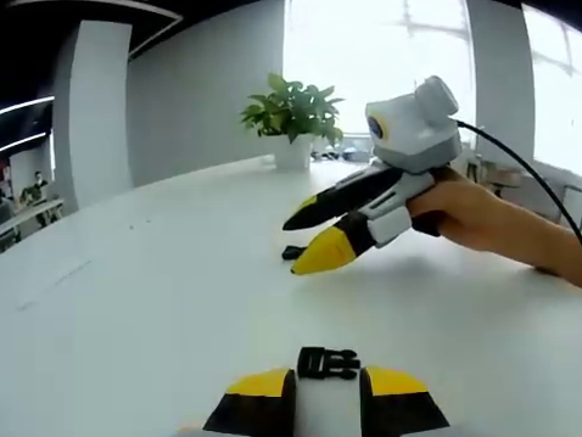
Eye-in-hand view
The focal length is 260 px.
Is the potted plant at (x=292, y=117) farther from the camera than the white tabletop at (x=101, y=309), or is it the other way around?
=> The potted plant
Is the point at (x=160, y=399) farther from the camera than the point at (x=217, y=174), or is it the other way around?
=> The point at (x=217, y=174)
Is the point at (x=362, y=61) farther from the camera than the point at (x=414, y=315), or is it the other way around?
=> The point at (x=362, y=61)
